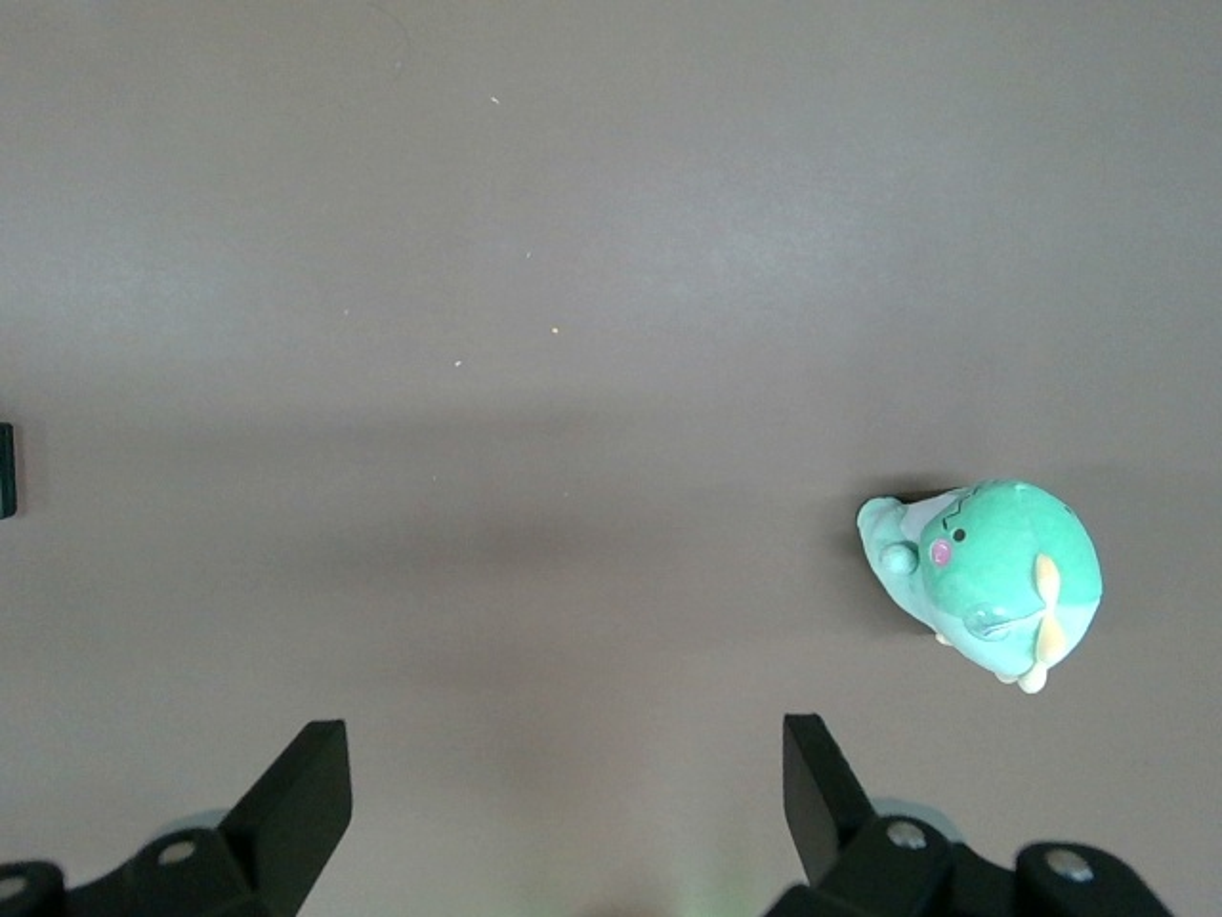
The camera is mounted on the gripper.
Operator: Before I pick it up, is the plush dinosaur wider than 30 centimeters?
Robot: Nope
Operator: Please report the distance between the lens and the plush dinosaur. Answer in a sentence.
Robot: The plush dinosaur sits about 44.5 centimeters away.
